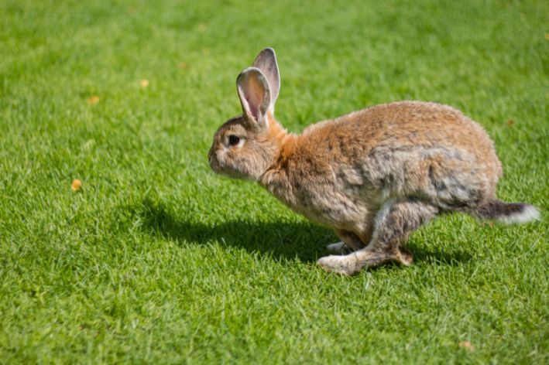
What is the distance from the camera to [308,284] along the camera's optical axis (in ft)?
10.1

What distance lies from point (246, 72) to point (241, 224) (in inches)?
49.0

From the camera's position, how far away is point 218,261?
127 inches

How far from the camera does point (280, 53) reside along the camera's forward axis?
688cm

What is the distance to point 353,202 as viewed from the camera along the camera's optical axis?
3.09 meters

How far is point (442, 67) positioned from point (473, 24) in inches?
77.7

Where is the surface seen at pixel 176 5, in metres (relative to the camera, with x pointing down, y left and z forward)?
(-3.35, 1.84, 8.45)

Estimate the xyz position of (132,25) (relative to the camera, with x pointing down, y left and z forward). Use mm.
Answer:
(-2579, 2343, 7371)

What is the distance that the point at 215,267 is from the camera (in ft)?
10.4

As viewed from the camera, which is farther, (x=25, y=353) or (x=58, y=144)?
(x=58, y=144)

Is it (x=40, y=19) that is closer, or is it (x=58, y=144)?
(x=58, y=144)

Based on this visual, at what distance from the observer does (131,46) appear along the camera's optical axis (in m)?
6.75

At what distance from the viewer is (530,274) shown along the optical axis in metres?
2.97

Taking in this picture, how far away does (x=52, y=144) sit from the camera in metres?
4.40

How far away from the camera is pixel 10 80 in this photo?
18.0 feet

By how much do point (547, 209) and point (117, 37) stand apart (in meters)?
6.20

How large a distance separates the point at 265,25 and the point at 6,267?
20.1 feet

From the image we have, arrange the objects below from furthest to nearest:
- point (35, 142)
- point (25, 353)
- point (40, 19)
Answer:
point (40, 19) > point (35, 142) > point (25, 353)

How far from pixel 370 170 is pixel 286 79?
11.6 feet

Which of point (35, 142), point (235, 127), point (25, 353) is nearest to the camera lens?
point (25, 353)

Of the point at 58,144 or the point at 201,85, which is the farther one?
the point at 201,85

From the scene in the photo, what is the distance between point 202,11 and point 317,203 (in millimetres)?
6285

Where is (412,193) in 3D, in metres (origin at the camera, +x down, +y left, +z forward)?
(0.07, -0.88, 2.85)
